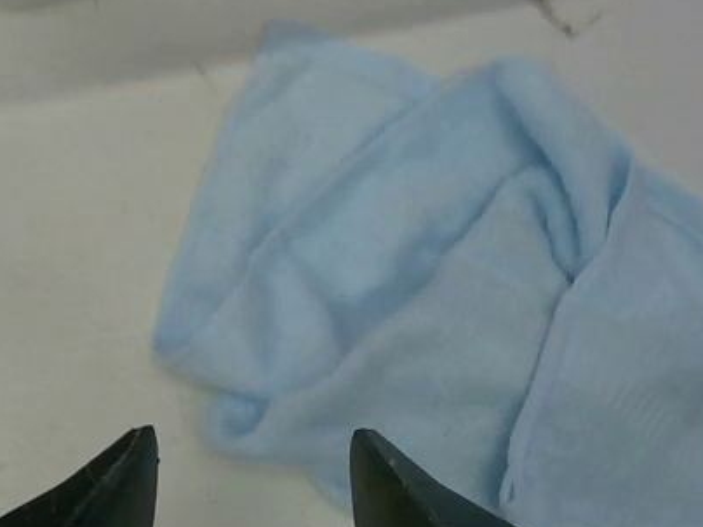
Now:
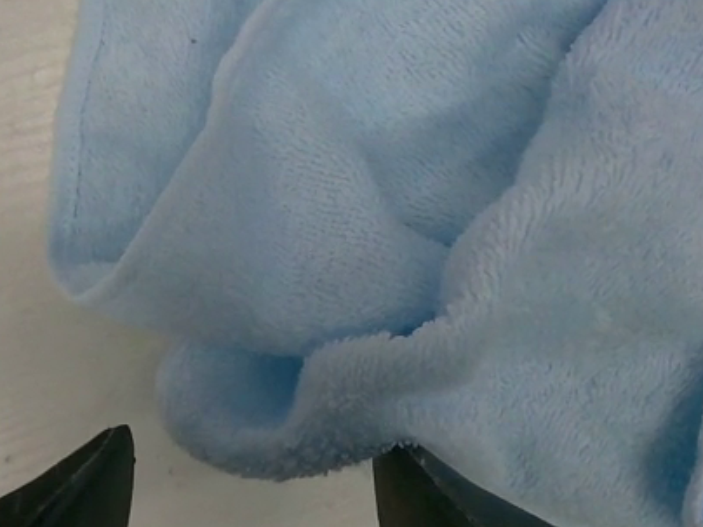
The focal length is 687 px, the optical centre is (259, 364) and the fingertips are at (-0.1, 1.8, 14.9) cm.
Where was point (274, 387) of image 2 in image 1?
[254, 415]
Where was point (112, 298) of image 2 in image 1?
[182, 363]
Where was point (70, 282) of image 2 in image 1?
[162, 355]
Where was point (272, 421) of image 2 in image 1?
[249, 433]
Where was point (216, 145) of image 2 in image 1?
[247, 290]
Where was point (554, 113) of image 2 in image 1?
[428, 286]
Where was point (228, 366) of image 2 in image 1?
[236, 405]
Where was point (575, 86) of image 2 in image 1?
[435, 272]
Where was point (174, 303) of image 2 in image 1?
[214, 369]
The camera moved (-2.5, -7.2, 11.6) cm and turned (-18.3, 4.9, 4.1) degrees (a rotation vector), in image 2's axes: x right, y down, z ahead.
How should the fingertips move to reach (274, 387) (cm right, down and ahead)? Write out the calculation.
In image 1: (254, 415)
Lens distortion: small
Corrected for the turn = (254, 415) rotated by (18.3, -4.9, -4.1) degrees = (189, 194)
Shift in y = 194 - 387 = -193 px
Pixels from centre = 194 - 364 = -170 px
Depth = (focal length · move down - pixels from centre · move ahead) / shift = (687 · (-7.2) - (-170) · 11.6) / (-193) = (-4946.4 - (-1972)) / (-193) = -2974.4 / (-193) = 15.4 cm
Right of the camera = (x - centre x) · depth / focal length = (274 - 259) · 15.4 / 687 = 0.3 cm
Down from the camera = (y - centre y) · depth / focal length = (387 - 364) · 15.4 / 687 = 0.5 cm
From the fingertips = (right, down, depth) - fingertips = (0.3, 0.5, 15.4) - (-0.1, 1.8, 14.9) = (0.4, -1.3, 0.5) cm
Between the fingers? maybe
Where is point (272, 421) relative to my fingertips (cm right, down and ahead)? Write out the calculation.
In image 1: (249, 433)
Lens distortion: small
Corrected for the turn = (249, 433) rotated by (18.3, -4.9, -4.1) degrees = (186, 213)
Shift in y = 213 - 421 = -208 px
Pixels from centre = 213 - 364 = -151 px
Depth = (focal length · move down - pixels from centre · move ahead) / shift = (687 · (-7.2) - (-151) · 11.6) / (-208) = (-4946.4 - (-1751.6)) / (-208) = -3194.8 / (-208) = 15.4 cm
Right of the camera = (x - centre x) · depth / focal length = (272 - 259) · 15.4 / 687 = 0.3 cm
Down from the camera = (y - centre y) · depth / focal length = (421 - 364) · 15.4 / 687 = 1.3 cm
From the fingertips = (right, down, depth) - fingertips = (0.3, 1.3, 15.4) - (-0.1, 1.8, 14.9) = (0.4, -0.5, 0.5) cm
Between the fingers? maybe
